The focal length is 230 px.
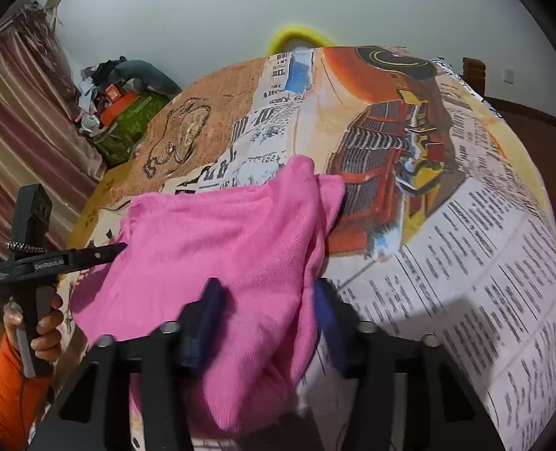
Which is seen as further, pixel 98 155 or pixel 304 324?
pixel 98 155

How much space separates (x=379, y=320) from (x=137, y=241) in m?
0.200

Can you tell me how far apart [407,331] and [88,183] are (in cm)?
187.9

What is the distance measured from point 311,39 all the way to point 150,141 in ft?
3.090

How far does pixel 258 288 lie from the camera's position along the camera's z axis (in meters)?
0.106

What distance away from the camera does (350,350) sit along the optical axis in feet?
0.217

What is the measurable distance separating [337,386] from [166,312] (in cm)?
10.6

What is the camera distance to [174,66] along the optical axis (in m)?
1.102

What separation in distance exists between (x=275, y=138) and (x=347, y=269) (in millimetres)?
136

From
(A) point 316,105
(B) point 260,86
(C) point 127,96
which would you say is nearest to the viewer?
(A) point 316,105

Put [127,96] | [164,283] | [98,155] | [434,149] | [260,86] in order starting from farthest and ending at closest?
1. [98,155]
2. [127,96]
3. [260,86]
4. [434,149]
5. [164,283]

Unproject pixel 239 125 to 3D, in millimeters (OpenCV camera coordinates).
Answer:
(-55, -148, 307)

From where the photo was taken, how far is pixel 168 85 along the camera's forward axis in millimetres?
1171

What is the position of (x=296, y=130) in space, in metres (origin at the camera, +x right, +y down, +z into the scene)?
(0.017, -0.084, 0.188)

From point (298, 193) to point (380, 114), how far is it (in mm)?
197

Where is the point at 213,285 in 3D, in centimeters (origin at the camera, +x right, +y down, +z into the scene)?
(-3.0, 2.9, 10.2)

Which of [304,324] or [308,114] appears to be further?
[308,114]

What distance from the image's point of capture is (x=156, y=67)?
1103 millimetres

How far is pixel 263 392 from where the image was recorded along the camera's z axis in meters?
0.076

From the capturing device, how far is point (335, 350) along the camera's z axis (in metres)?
0.075

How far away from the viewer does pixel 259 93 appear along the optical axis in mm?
370

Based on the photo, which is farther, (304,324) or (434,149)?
(434,149)

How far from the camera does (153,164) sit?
1.506ft
